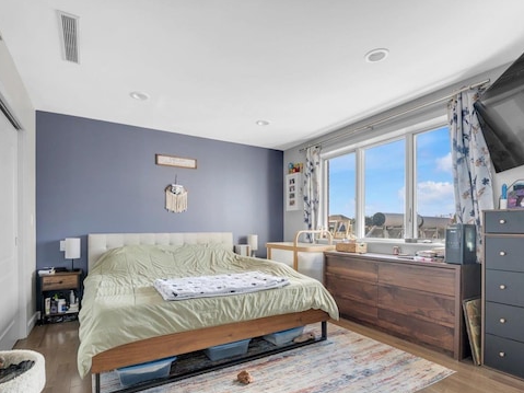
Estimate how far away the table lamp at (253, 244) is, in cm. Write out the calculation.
Edge pixels: (252, 234), (252, 256)
Physical span ~ 36.9 cm
Span in the image = 256 - 234 = 22 px
Focal length ~ 290 px
Distance from the camera = focal length * physical span / span in the image = 290 * 36.9 / 22 = 486.4 cm
